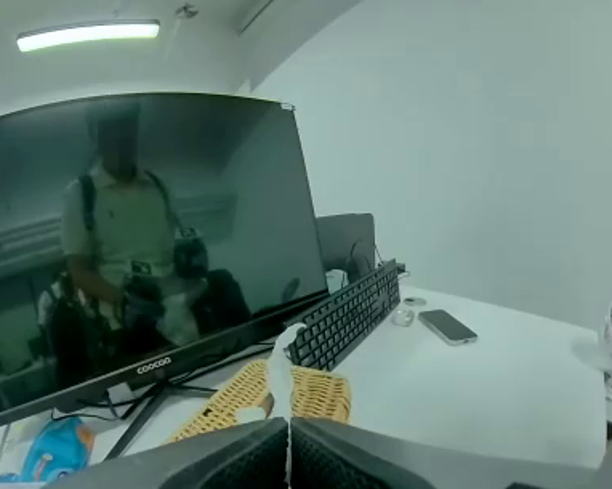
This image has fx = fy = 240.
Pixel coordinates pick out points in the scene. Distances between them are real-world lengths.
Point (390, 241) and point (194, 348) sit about 751 mm from each other.
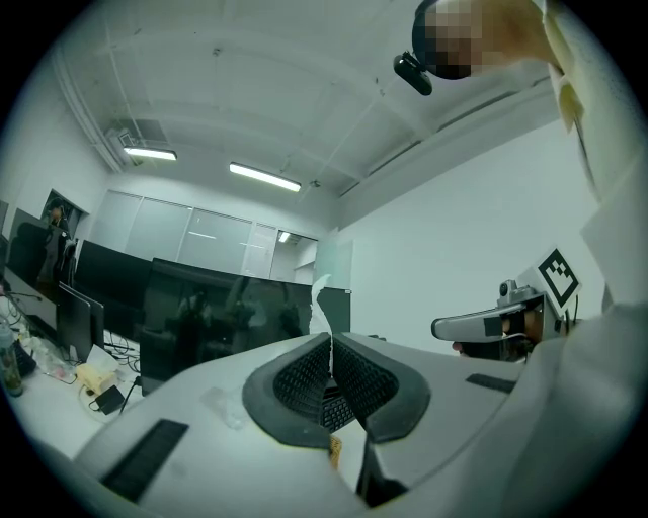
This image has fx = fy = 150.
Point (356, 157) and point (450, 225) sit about 2124 mm from each other.
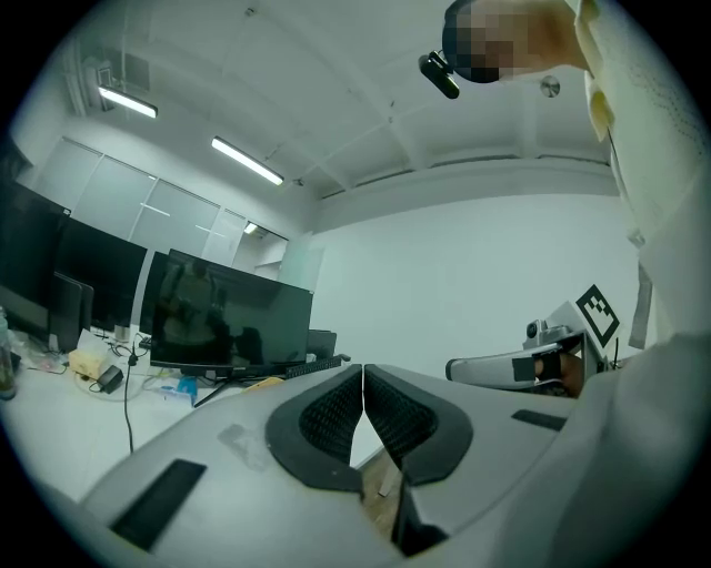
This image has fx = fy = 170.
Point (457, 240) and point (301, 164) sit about 2872 mm from each other.
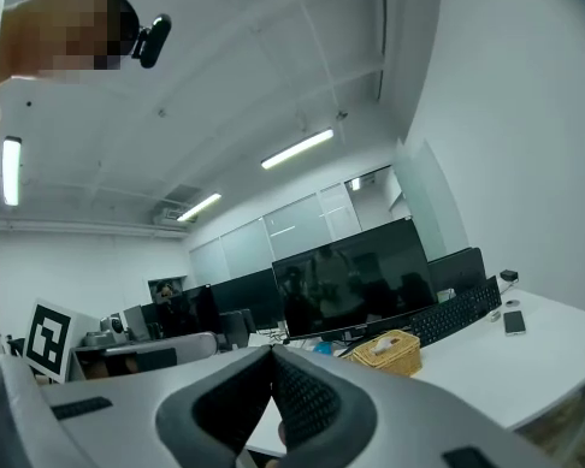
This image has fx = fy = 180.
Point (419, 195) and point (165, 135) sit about 3816 mm from each other.
